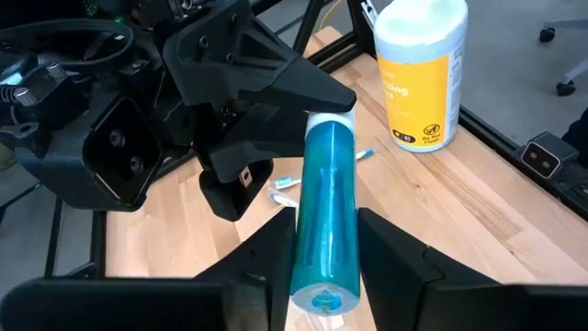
Question: Estimate depth: the surface at (x=299, y=216). [cm] Answer in a sentence.
Answer: The camera sees the surface at (x=299, y=216) at a depth of 10.1 centimetres.

Question: Estimate depth: the surface at (x=362, y=28). [cm] Answer in a sentence.
Answer: The camera sees the surface at (x=362, y=28) at a depth of 64.9 centimetres.

Question: Estimate depth: the surface at (x=33, y=275). [cm] Answer in a sentence.
Answer: The camera sees the surface at (x=33, y=275) at a depth of 196.9 centimetres.

